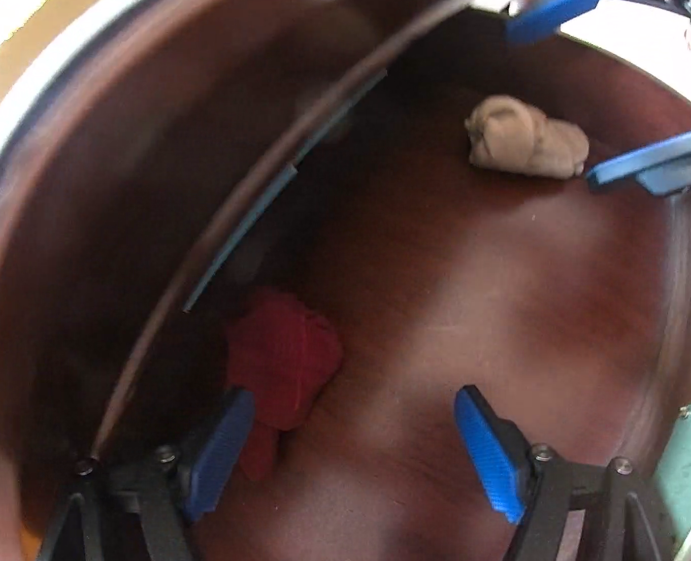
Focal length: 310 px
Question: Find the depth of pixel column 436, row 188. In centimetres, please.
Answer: Its depth is about 21.1 cm.

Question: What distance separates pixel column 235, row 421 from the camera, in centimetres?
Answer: 9.9 cm from the camera.

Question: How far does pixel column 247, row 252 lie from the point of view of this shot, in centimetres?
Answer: Pixel column 247, row 252 sits about 23.5 cm away.

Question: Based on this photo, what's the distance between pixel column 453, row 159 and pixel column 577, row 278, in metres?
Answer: Looks like 0.126 m.

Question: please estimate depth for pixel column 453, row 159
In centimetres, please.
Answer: I'd say 21.7 cm.

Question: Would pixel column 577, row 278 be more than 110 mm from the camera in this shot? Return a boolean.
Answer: true

